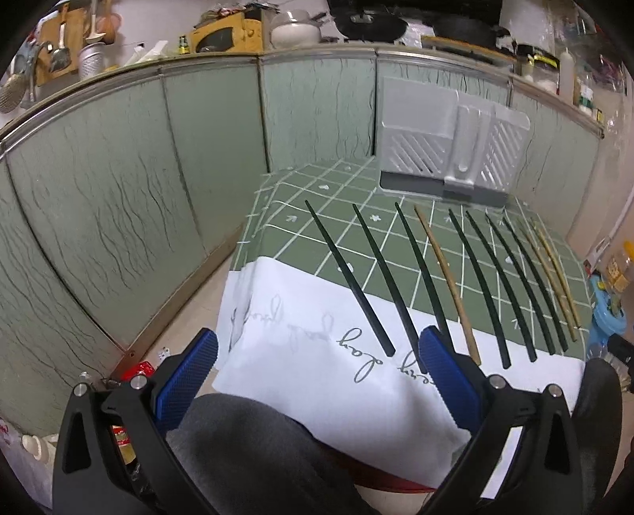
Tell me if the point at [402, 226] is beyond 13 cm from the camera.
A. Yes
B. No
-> A
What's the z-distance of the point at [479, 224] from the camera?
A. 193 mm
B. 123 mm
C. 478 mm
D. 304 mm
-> D
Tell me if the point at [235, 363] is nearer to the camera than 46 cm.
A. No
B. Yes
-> B
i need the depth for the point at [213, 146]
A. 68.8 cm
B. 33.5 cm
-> A
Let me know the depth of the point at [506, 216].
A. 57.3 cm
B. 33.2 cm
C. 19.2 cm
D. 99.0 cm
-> B
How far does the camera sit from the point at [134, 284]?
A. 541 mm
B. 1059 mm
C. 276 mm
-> A
